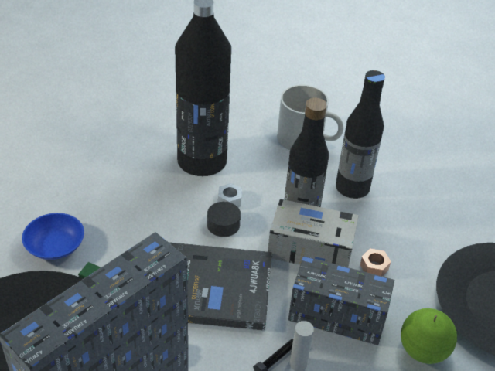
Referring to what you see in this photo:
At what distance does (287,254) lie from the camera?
113.8 centimetres

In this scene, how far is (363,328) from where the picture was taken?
3.380 ft

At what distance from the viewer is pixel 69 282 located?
42.43 inches

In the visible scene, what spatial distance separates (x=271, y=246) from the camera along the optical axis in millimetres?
1133

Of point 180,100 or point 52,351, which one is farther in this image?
point 180,100

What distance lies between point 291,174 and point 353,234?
0.428 feet

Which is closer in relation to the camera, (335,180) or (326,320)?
(326,320)

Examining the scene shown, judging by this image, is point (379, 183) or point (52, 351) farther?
point (379, 183)

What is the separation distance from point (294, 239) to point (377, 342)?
0.192 m

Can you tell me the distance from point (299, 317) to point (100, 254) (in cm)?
32.3

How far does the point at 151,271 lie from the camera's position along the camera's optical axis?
0.776 metres

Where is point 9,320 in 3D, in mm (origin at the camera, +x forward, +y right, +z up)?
(1042, -333, -189)

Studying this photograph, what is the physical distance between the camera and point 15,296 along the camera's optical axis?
3.491 feet

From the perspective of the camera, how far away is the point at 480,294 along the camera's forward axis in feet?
3.668

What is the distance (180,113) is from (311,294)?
382 millimetres

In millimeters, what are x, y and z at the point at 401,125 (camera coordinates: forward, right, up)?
(1410, 291, 114)

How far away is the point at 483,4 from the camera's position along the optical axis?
176.0 centimetres

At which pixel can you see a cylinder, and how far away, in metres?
[223,219], 1.174 metres
